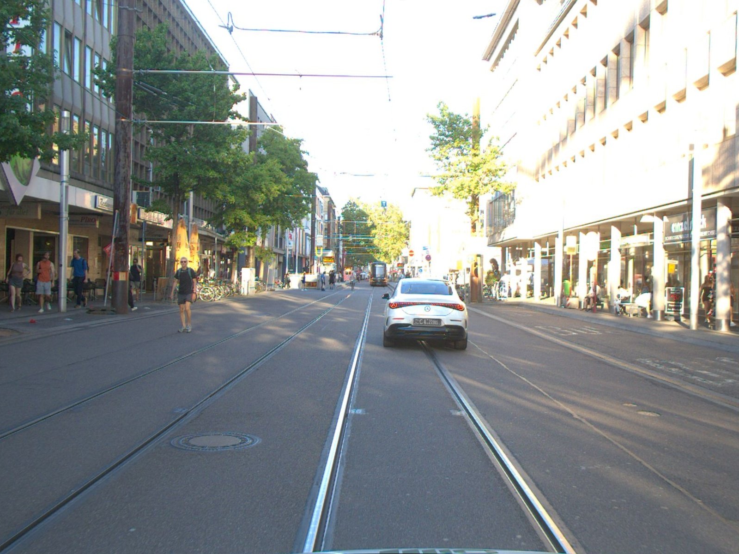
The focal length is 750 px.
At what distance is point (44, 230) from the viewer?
29.0 meters

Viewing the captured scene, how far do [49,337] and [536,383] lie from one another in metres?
10.6

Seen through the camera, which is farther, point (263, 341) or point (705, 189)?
point (705, 189)

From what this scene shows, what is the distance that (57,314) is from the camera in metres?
22.3

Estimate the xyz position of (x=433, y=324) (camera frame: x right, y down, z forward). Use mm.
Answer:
(1278, 905, 14959)

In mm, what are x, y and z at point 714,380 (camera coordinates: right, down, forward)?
(5709, 1629, 12141)

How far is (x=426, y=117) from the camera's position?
4461cm

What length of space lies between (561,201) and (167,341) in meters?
27.2

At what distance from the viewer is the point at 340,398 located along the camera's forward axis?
9402 mm

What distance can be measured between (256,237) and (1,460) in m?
42.7

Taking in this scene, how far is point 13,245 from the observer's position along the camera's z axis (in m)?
28.3

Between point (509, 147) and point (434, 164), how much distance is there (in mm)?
9701

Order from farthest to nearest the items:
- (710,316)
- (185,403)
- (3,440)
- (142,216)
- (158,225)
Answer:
1. (158,225)
2. (142,216)
3. (710,316)
4. (185,403)
5. (3,440)

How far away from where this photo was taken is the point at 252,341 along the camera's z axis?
17.2 meters

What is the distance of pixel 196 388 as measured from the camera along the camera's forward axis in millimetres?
10041

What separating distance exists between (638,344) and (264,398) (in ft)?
39.0

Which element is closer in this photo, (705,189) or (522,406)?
(522,406)

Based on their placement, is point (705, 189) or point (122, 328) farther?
point (705, 189)

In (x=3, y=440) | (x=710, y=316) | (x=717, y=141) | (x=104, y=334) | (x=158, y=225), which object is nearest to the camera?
(x=3, y=440)

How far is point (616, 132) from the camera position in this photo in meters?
31.5

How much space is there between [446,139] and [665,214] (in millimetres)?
21722

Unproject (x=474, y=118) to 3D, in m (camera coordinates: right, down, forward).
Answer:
(6.02, -8.69, 42.67)

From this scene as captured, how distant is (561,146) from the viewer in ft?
133
